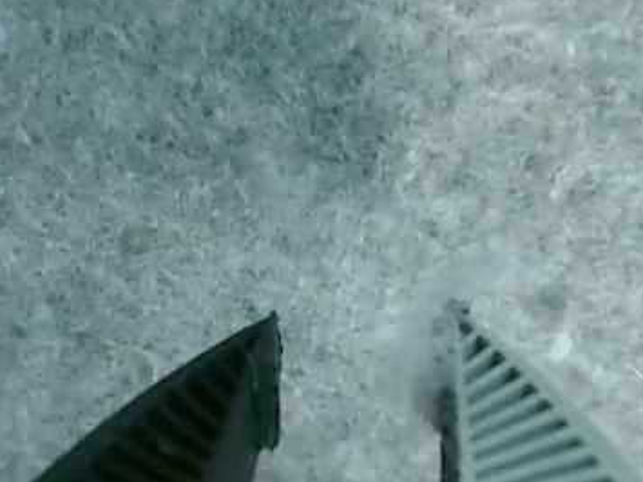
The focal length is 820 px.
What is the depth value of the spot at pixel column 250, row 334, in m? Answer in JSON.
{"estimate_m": 0.132}

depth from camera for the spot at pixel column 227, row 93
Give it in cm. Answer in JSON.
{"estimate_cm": 16.0}

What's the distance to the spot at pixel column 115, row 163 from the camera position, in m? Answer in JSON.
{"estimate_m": 0.163}

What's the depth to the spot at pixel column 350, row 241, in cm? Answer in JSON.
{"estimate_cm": 16.0}

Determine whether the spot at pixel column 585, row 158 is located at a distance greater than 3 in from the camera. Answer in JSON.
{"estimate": true}

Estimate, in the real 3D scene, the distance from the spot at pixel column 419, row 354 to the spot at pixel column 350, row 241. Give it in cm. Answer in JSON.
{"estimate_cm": 2.6}

